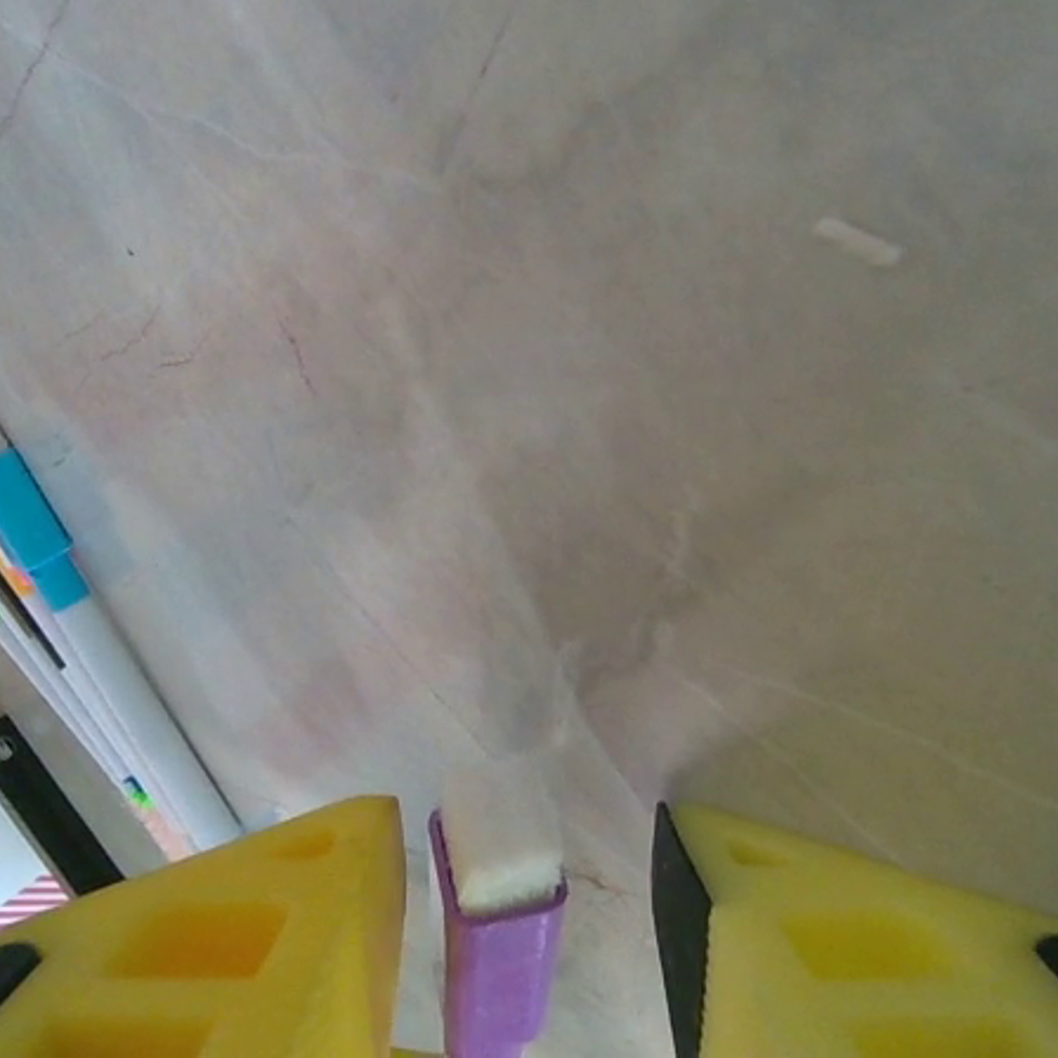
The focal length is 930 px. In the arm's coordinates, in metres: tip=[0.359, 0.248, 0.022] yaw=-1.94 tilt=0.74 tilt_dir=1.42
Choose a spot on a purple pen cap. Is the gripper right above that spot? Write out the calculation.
Purple pen cap: pixel (504, 952)
Going straight down, the gripper lands at: (530, 844)
Offset right in the picture ≈ 0.006 m, after correcting for the viewing angle (in raw pixels, the point is left of the landing spot)
Offset up in the picture ≈ 0.000 m
Picture right, in the arm's axes = (cos(yaw), sin(yaw)) = (cos(-1.94), sin(-1.94)) = (-0.361, -0.933)
Picture up, in the arm's axes = (-sin(yaw), cos(yaw)) = (0.933, -0.361)
Move = offset right × picture right + offset up × picture up = 0.006 × (-0.361, -0.933) + 0.000 × (0.933, -0.361) = (-0.002, -0.006) m
New position = tip + move = (0.359, 0.248) + (-0.002, -0.006) = (0.357, 0.242) m
Distance to move = √((-0.002)² + (-0.006)²) = 0.006 m
Lined up (within 0.02 m)? 0.006 < 0.02, so yes
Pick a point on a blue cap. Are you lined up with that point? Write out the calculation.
Blue cap: pixel (3, 492)
Going straight down, the gripper lands at: (530, 844)
Offset right in the picture ≈ -0.146 m
Offset up in the picture ≈ -0.023 m, after correcting for the viewing angle (in raw pixels, the point is above the landing spot)
Picture right, in the arm's axes = (cos(yaw), sin(yaw)) = (cos(-1.94), sin(-1.94)) = (-0.361, -0.933)
Picture up, in the arm's axes = (-sin(yaw), cos(yaw)) = (0.933, -0.361)
Move = offset right × picture right + offset up × picture up = -0.146 × (-0.361, -0.933) + (-0.023) × (0.933, -0.361) = (0.031, 0.145) m
New position = tip + move = (0.359, 0.248) + (0.031, 0.145) = (0.390, 0.393) m
Distance to move = √(0.031² + 0.145²) = 0.148 m
Lined up (within 0.02 m)? 0.148 ≥ 0.02, so no
